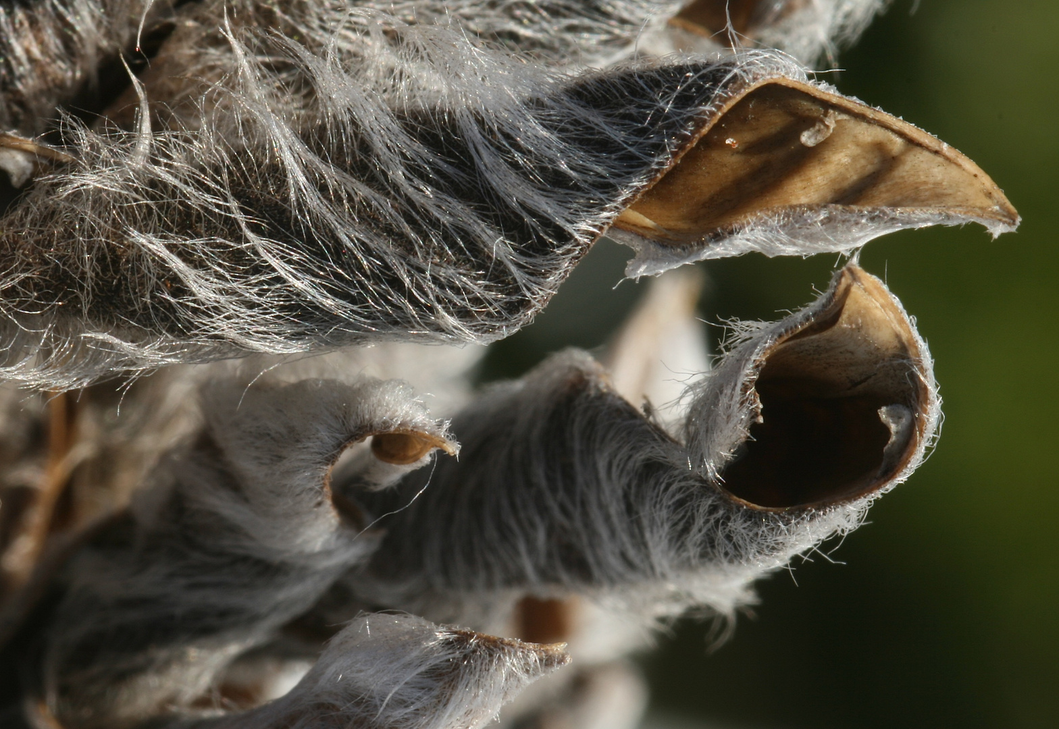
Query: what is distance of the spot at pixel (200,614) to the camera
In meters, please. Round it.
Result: Approx. 0.05 m.
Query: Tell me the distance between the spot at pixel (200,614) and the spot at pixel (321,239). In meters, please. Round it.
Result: Approx. 0.02 m.
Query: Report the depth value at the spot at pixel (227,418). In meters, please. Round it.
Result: Approx. 0.05 m.
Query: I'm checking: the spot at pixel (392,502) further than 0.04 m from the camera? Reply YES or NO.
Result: YES.
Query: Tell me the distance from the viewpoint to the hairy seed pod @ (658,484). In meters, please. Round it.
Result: Approx. 0.05 m.
